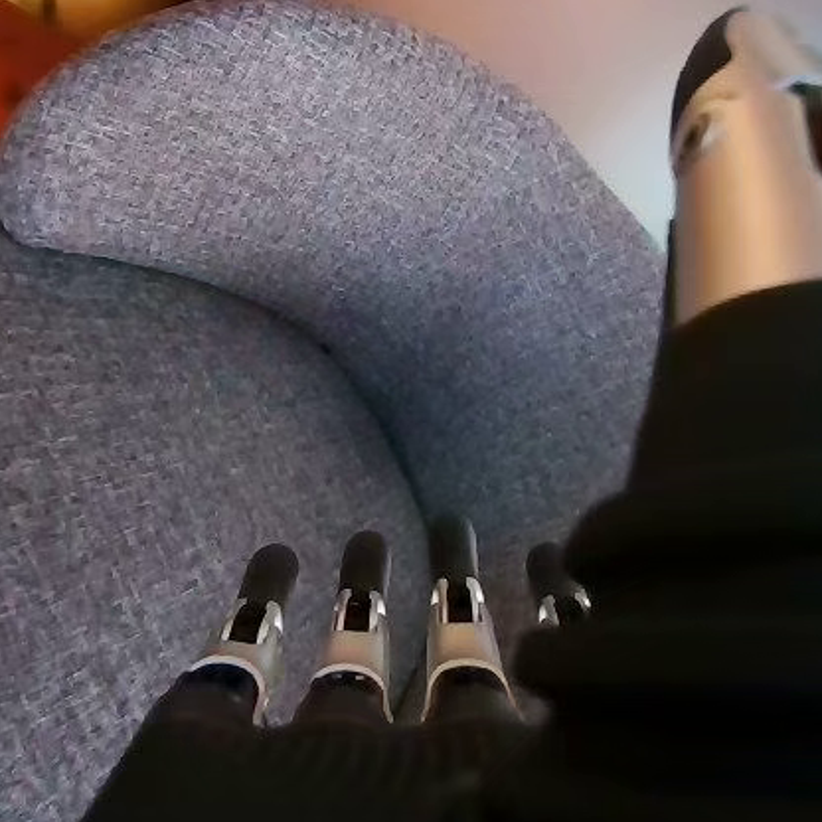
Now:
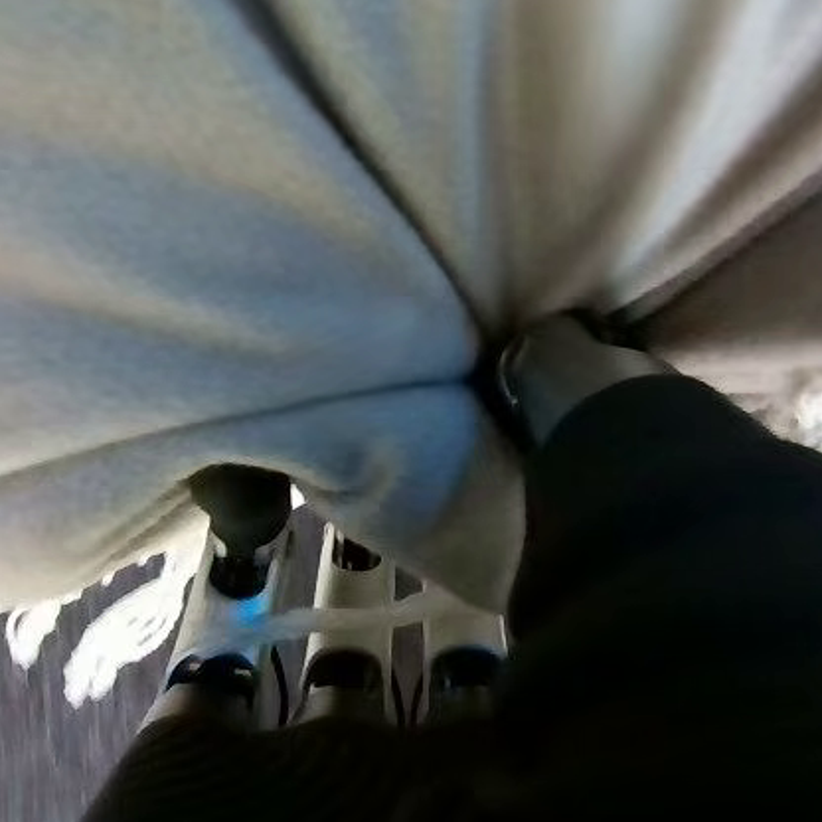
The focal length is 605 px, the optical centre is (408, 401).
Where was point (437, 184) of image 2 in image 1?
out of view
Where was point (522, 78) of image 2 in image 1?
out of view
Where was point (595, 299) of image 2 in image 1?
out of view
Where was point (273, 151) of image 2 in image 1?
out of view
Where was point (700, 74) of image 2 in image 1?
out of view
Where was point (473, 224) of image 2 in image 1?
out of view
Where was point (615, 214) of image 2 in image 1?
out of view
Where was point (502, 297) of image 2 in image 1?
out of view
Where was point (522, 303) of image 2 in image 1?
out of view
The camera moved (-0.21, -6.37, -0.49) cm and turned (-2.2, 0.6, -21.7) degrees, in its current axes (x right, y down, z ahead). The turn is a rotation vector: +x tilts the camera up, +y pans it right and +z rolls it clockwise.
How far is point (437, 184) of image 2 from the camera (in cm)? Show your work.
Same point in image 1: out of view, so can't triangulate
Estimated depth ≈ 7.1 cm
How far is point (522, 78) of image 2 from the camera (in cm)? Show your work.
Same point in image 1: out of view, so can't triangulate
Estimated depth ≈ 6.7 cm
